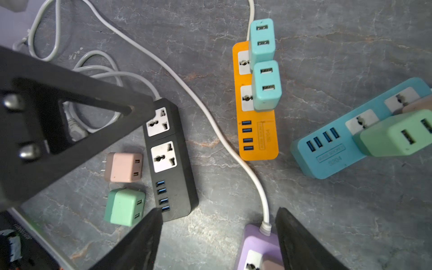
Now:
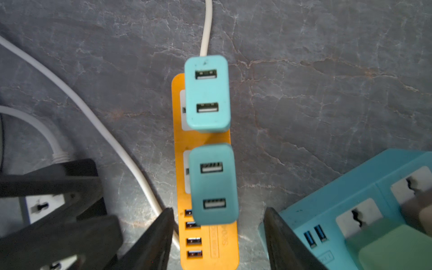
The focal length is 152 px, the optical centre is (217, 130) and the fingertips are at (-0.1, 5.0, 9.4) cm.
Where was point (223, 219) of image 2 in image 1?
[274, 95]
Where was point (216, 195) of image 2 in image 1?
[269, 83]
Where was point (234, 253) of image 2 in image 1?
[275, 146]
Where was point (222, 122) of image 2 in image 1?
[271, 49]
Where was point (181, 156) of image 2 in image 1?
[239, 90]
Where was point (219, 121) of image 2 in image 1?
[269, 48]
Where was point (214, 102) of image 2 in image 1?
[266, 40]
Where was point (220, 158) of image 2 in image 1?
[271, 65]
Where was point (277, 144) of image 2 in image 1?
[301, 89]
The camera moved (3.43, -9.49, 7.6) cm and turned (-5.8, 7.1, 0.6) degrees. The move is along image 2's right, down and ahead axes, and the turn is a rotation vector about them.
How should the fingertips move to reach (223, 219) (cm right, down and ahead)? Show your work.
Match in image 1: (274, 95)
Lens distortion: small, but non-square pixels can throw off triangulation
Estimated depth ~ 8.1 cm
Right of the camera ~ 0.3 cm
Down from the camera ~ 4.5 cm
Offset = (right, down, depth) - fingertips = (0.3, 4.5, 8.1) - (-0.1, 5.0, 9.4) = (0.4, -0.5, -1.3) cm
Would the fingertips close on that exact spot? maybe
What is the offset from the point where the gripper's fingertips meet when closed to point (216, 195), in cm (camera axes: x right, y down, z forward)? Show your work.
Match in image 1: (269, 83)
Lens distortion: small, but non-square pixels can throw off triangulation
Estimated depth ~ 8.2 cm
Right of the camera ~ -0.1 cm
Down from the camera ~ 3.3 cm
Offset = (right, down, depth) - fingertips = (-0.1, 3.3, 8.2) - (-0.1, 5.0, 9.4) = (0.0, -1.7, -1.2) cm
Would the fingertips close on that exact spot? no
